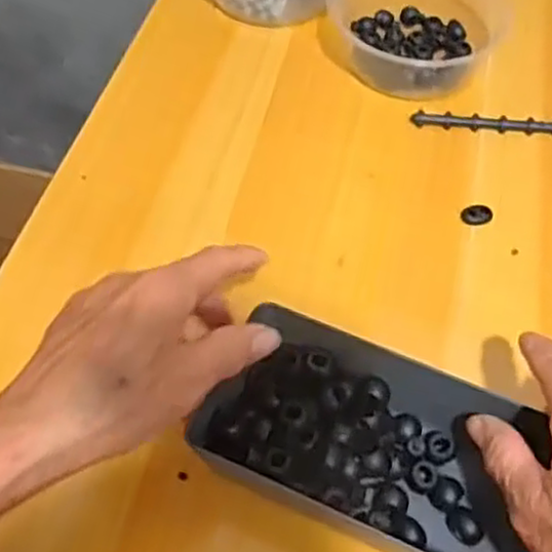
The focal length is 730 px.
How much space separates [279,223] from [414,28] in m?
0.234

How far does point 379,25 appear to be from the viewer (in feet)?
1.991

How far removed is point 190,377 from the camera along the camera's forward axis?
1.100 ft

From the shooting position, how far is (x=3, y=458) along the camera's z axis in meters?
0.291

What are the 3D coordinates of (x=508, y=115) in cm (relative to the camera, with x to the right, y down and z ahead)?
(18.5, -12.8, 56.3)

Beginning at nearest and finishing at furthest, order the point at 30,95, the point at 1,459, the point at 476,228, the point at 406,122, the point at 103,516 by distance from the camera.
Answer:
the point at 1,459
the point at 103,516
the point at 476,228
the point at 406,122
the point at 30,95

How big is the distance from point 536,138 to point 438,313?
6.99 inches

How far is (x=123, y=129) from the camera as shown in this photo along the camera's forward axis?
1.809 feet

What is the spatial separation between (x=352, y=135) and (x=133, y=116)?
0.167 m

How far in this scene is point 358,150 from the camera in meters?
0.544

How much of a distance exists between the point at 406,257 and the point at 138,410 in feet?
0.776

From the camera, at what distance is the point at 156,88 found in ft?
1.899

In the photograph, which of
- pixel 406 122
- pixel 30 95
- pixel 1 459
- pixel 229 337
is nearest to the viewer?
pixel 1 459

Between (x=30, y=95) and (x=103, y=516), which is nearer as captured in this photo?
(x=103, y=516)

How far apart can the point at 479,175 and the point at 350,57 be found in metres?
0.153

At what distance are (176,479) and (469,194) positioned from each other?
0.276 m

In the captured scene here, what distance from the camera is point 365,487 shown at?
1.288ft

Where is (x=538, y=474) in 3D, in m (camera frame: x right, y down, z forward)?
(0.118, 0.088, 0.331)

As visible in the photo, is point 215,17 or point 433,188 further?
point 215,17

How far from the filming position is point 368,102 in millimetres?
569

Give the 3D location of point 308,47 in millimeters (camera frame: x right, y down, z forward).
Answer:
(28, -193, 605)

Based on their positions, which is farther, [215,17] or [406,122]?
[215,17]

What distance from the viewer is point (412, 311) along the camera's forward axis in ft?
1.540
